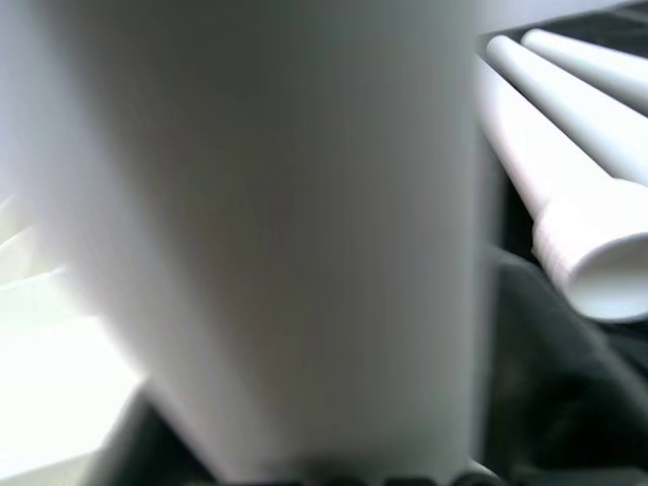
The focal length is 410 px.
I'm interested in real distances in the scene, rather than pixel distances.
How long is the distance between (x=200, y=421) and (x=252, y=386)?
0.053ft

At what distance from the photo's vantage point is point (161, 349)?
0.213ft

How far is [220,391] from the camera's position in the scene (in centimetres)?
6.5

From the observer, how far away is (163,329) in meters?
0.06

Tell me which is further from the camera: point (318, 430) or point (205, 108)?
point (318, 430)

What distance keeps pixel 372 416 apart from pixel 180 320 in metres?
0.03

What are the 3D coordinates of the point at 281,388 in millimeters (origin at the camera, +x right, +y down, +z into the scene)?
(-7, 23, 63)

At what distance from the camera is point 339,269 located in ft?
0.17

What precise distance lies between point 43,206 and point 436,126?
0.166ft

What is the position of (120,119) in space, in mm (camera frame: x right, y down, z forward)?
(-22, -13, 43)

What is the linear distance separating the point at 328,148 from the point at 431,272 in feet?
0.07

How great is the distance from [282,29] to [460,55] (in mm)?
19

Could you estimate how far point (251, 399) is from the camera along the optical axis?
6.5 centimetres

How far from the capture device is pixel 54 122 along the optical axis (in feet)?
0.15

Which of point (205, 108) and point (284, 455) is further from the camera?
point (284, 455)

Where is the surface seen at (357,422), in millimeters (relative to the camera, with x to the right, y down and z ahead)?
(5, 31, 67)

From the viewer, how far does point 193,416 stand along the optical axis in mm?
71

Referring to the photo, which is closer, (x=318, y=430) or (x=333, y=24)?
(x=333, y=24)

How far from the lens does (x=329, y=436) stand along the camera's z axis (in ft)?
0.22

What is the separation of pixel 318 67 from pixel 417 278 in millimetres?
29

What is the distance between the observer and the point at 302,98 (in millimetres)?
41
